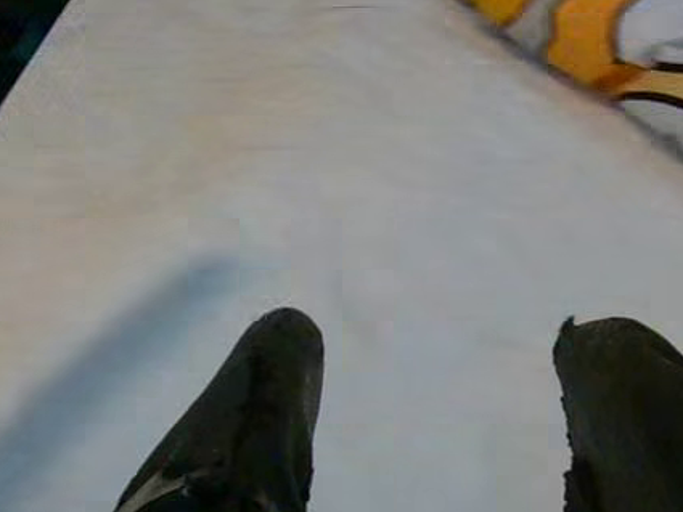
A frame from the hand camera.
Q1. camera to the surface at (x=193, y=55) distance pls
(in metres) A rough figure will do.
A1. 0.65 metres

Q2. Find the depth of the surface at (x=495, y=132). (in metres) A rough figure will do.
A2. 0.46 metres

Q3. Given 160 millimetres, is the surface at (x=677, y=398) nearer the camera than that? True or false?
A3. True

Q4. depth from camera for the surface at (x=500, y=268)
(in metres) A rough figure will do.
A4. 0.36 metres

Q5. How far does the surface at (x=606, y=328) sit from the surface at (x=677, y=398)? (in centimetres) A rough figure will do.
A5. 2 centimetres

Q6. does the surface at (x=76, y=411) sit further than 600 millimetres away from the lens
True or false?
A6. False

